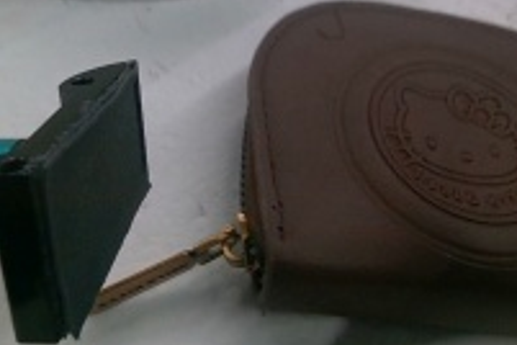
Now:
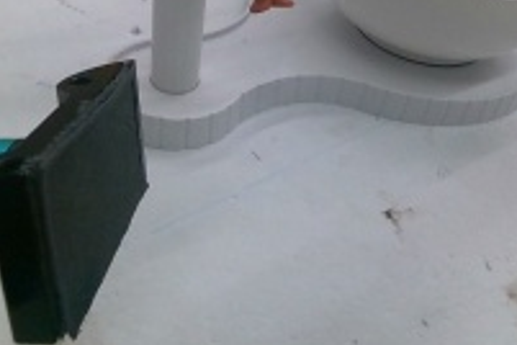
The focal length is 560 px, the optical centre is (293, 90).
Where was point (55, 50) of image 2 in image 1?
out of view
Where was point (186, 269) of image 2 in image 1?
out of view
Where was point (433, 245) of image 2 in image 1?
hidden
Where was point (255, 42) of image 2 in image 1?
out of view
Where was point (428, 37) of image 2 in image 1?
out of view
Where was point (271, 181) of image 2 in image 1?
out of view
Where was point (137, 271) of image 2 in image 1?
out of view
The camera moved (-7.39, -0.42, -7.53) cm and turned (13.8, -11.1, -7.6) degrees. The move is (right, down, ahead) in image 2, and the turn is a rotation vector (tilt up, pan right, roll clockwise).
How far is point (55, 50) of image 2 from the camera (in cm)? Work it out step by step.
Same point in image 1: out of view, so can't triangulate
Depth by eye: about 26.1 cm
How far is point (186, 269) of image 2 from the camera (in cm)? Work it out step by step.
Same point in image 1: out of view, so can't triangulate
Depth by eye: about 18.2 cm
